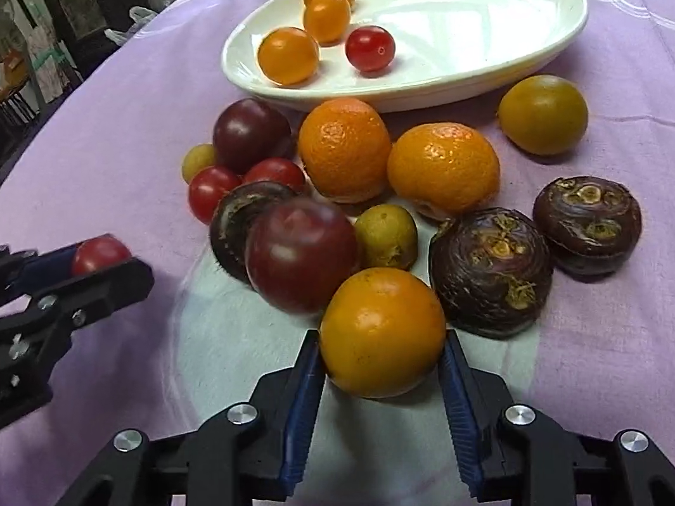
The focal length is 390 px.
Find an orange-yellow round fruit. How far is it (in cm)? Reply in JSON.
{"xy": [382, 331], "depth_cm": 9.7}
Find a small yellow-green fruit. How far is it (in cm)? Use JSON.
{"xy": [387, 236], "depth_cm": 13.6}
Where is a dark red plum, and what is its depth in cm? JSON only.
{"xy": [302, 255], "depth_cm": 11.3}
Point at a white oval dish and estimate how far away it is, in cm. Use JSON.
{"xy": [507, 2], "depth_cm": 24.7}
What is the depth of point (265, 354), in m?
0.14
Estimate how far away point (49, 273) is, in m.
0.12
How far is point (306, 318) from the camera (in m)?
0.15
